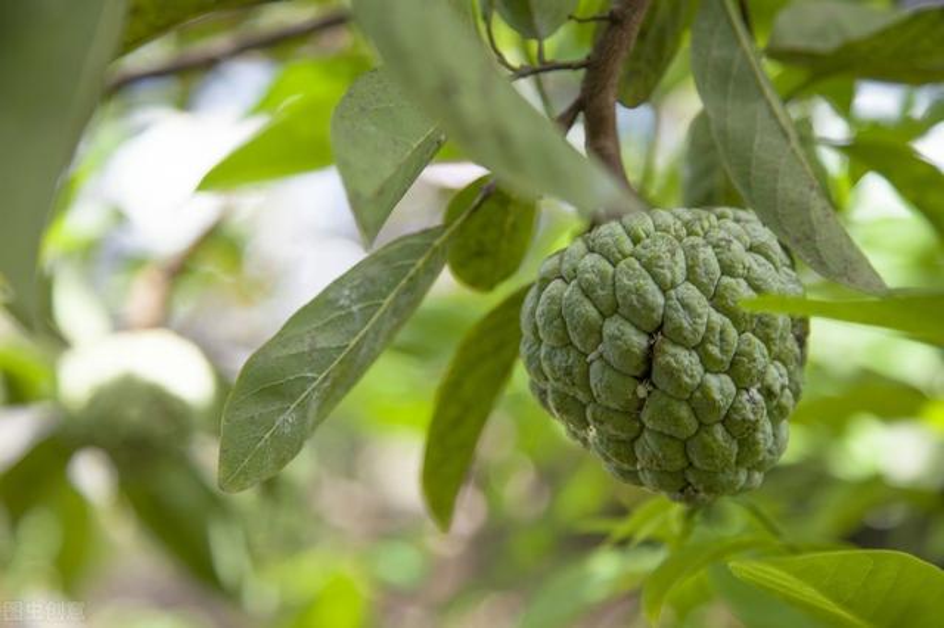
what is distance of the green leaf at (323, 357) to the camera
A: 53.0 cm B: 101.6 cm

A

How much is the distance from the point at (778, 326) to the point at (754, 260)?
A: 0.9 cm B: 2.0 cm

B

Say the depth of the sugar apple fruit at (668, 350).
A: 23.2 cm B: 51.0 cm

B

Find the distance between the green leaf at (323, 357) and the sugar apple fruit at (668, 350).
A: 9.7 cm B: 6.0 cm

A

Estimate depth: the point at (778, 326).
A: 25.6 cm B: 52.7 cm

B

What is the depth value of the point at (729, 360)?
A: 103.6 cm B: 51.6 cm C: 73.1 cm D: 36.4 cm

B

